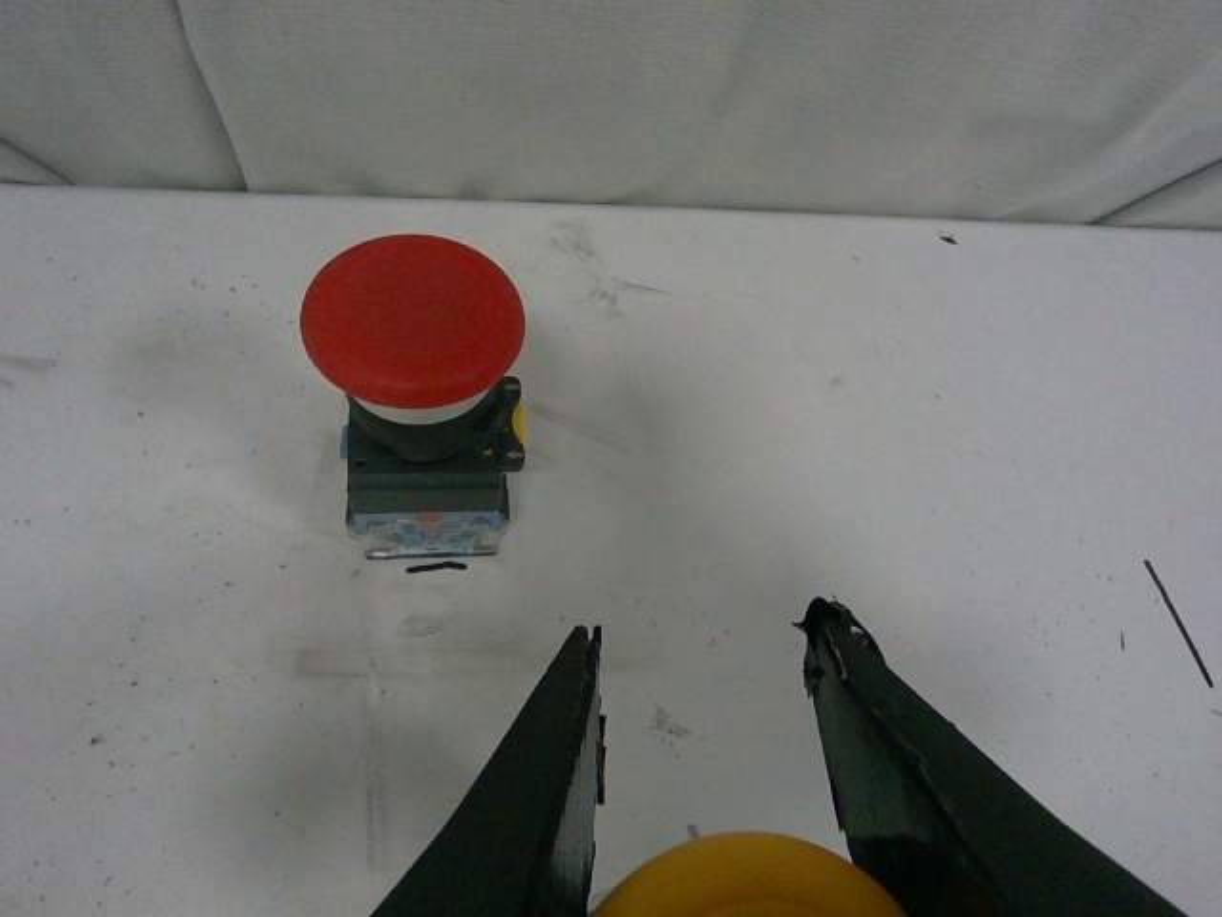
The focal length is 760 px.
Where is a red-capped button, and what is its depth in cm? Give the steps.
Location: (413, 323)
Edges: (302, 321), (524, 321)
Size in pixels = 524 - 302 = 222 px
Physical size ≈ 3.7 cm
Distance from the camera = focal length * physical size / size in pixels = 760 * 3.7 / 222 = 12.7 cm
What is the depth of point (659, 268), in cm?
25.2
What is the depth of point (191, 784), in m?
0.156
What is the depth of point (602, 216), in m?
0.259
